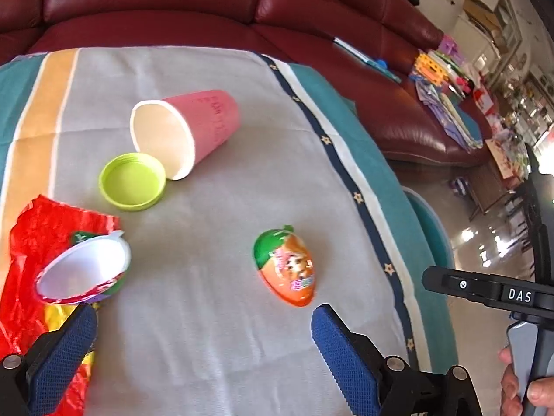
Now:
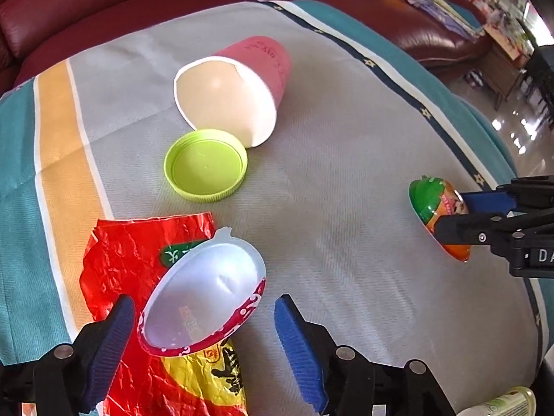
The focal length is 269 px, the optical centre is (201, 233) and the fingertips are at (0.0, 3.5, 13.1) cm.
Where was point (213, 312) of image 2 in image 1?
[85, 284]
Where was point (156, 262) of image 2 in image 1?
[66, 239]
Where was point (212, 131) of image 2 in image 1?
[148, 157]
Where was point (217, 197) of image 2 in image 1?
[129, 208]
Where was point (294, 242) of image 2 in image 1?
[172, 262]
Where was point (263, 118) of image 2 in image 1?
[187, 160]
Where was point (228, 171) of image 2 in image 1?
[145, 192]
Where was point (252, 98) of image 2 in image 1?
[185, 142]
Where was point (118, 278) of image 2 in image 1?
[36, 240]
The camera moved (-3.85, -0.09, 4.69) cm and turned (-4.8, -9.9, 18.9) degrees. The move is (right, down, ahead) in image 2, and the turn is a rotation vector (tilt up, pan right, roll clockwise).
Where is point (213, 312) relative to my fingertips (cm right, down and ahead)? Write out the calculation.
Match in image 1: (85, 284)
Lens distortion: too large to triangulate
Depth by eye ≈ 11.5 cm
Right of the camera = (x - centre x) · depth / focal length = (213 - 201) · 11.5 / 269 = 0.5 cm
Down from the camera = (y - centre y) · depth / focal length = (312 - 233) · 11.5 / 269 = 3.4 cm
Offset = (right, down, depth) - fingertips = (0.5, 3.4, 11.5) - (0.0, 3.5, 13.1) = (0.5, -0.1, -1.6) cm
Between the fingers? yes
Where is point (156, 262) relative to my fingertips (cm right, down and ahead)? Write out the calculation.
Match in image 1: (66, 239)
Lens distortion: too large to triangulate
Depth by eye ≈ 15.3 cm
Right of the camera = (x - centre x) · depth / focal length = (156 - 201) · 15.3 / 269 = -2.6 cm
Down from the camera = (y - centre y) · depth / focal length = (262 - 233) · 15.3 / 269 = 1.6 cm
Offset = (right, down, depth) - fingertips = (-2.6, 1.6, 15.3) - (0.0, 3.5, 13.1) = (-2.6, -1.9, 2.2) cm
Between the fingers? no
